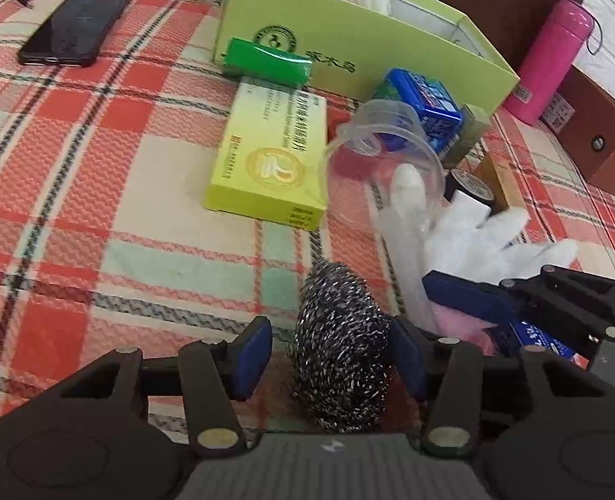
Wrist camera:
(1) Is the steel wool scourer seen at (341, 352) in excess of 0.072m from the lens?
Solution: yes
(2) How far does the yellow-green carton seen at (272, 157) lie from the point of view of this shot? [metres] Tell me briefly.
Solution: Roughly 0.227m.
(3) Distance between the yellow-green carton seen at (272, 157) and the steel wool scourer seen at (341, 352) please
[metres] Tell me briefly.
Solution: ~0.131m
